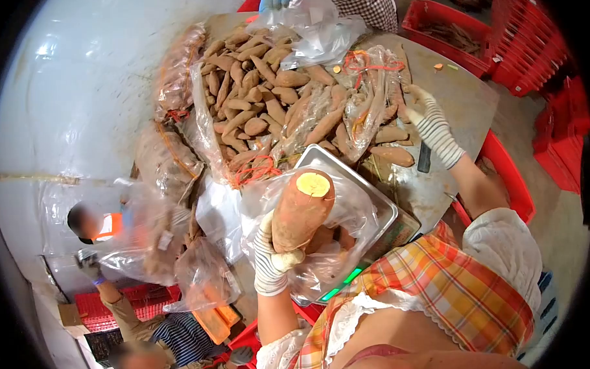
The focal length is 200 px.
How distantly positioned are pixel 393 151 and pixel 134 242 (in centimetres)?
171.6

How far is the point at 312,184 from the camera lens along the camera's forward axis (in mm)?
191

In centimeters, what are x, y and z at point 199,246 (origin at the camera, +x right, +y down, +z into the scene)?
(-42.9, 27.8, 79.1)

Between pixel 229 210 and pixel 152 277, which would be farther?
pixel 229 210

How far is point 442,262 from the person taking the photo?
0.581ft

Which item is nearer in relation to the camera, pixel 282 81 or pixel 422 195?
pixel 422 195

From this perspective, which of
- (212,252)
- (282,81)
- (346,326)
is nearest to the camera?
(346,326)

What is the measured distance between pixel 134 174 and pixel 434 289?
6.271ft

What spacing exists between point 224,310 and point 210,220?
404 mm

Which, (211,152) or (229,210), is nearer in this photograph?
(211,152)

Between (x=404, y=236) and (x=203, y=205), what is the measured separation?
0.76 metres

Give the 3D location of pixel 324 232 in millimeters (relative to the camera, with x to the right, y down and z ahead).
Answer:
(60, 98, 399)

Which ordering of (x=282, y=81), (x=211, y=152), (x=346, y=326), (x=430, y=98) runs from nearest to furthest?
(x=346, y=326) < (x=430, y=98) < (x=282, y=81) < (x=211, y=152)

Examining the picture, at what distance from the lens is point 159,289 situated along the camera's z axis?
1.93 meters

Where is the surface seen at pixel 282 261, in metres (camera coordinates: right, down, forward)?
(-0.017, 0.104, 0.254)

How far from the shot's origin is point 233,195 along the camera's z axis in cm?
75.7

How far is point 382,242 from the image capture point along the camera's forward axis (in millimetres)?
400

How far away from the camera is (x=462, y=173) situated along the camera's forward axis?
253 mm

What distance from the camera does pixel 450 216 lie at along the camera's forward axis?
0.94 meters

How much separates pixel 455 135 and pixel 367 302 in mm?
451

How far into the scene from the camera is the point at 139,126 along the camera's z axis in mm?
1141

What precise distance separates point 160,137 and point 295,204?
37.61 inches

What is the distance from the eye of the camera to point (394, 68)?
0.41 meters
